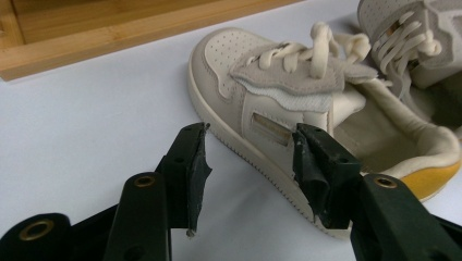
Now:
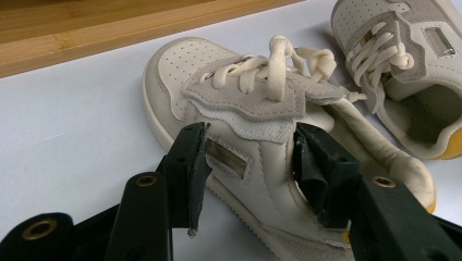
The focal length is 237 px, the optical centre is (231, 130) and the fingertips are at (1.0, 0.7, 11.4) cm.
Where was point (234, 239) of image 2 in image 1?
[266, 205]
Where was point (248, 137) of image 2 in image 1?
[293, 109]
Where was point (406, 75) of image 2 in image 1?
[433, 61]
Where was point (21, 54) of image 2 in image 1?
[82, 45]
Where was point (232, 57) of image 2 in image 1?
[270, 44]
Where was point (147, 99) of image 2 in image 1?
[194, 82]
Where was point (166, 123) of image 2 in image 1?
[212, 102]
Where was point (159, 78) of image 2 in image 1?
[206, 63]
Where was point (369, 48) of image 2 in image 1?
[396, 37]
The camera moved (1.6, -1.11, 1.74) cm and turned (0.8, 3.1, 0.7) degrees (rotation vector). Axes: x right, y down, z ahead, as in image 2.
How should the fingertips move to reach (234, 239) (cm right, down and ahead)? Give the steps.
Match in image 1: (266, 205)
Lens distortion: small
With the camera's turn undone = (266, 205) rotated by (-0.8, -3.1, -0.7) degrees = (254, 208)
Disparity in y = 208 - 239 = -31 px
Pixels from centre = 208 - 130 = 78 px
Depth = (focal length · move down - pixels from centre · move ahead) / disparity = (237 · (-1.11) - 78 · 1.74) / (-31) = (-263.07 - 135.72) / (-31) = -398.79 / (-31) = 12.9 cm
Right of the camera = (x - centre x) · depth / focal length = (234 - 231) · 12.9 / 237 = 0.2 cm
Down from the camera = (y - centre y) · depth / focal length = (239 - 130) · 12.9 / 237 = 5.9 cm
Offset = (right, down, depth) - fingertips = (0.2, 5.9, 12.9) - (1.0, 0.7, 11.4) = (-0.8, 5.2, 1.5) cm
Between the fingers? no
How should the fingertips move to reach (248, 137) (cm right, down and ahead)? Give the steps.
Match in image 1: (293, 109)
Lens distortion: small
With the camera's turn undone = (293, 109) rotated by (-0.8, -3.1, -0.7) degrees = (279, 112)
Disparity in x = 279 - 248 = 31 px
Pixels from centre = 279 - 231 = 48 px
Depth = (focal length · move right - pixels from centre · move ahead) / disparity = (237 · 1.6 - 48 · 1.74) / 31 = (379.2 - 83.52) / 31 = 295.68 / 31 = 9.5 cm
Right of the camera = (x - centre x) · depth / focal length = (248 - 231) · 9.5 / 237 = 0.7 cm
Down from the camera = (y - centre y) · depth / focal length = (137 - 130) · 9.5 / 237 = 0.3 cm
Offset = (right, down, depth) - fingertips = (0.7, 0.3, 9.5) - (1.0, 0.7, 11.4) = (-0.3, -0.4, -1.9) cm
Between the fingers? yes
